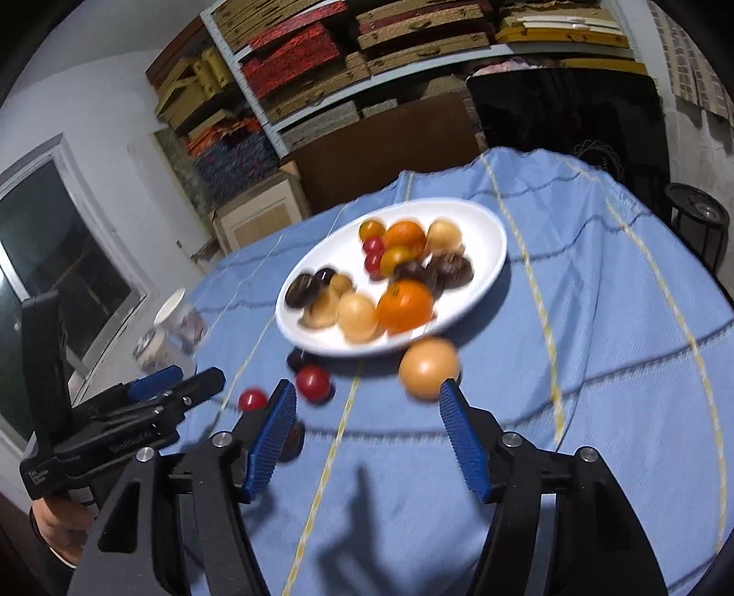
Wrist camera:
Compared to point (588, 312), how much farther from the lens is point (471, 242)? Roughly is fine. Write numbers in words. -> thirteen centimetres
Measure how far point (588, 312) and point (241, 177) are from each other. Roughly is fine. Write numbers in words. -> one hundred sixty-nine centimetres
Range to point (541, 403)? Roughly is fine. Write numbers in words. -> fifteen centimetres
Point (241, 177) — depth? Roughly is fine. Write numbers in words. -> one hundred thirty-seven centimetres
what is distance between point (478, 357) and point (471, 242)
Roughly is fine. Write numbers in words. -> fourteen centimetres
What's the 3D distance point (135, 336) to point (541, 403)? Roughly is fine. Write numbers in words. -> one hundred fifty-six centimetres
Point (135, 336) — depth? Roughly is fine. Write numbers in words. -> one hundred five centimetres
